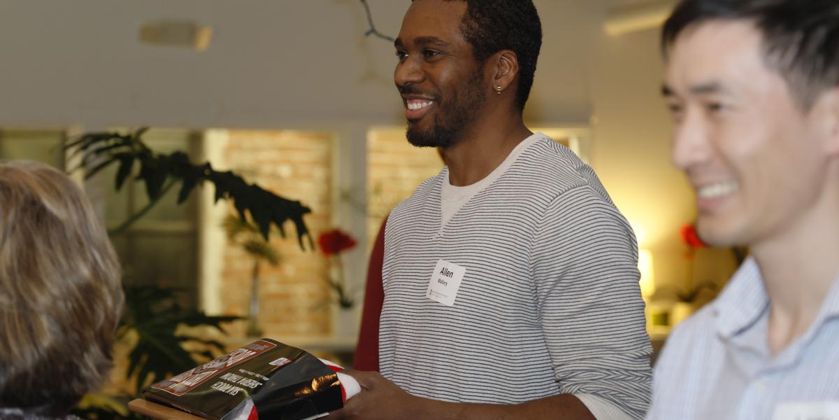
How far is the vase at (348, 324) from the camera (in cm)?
551.2
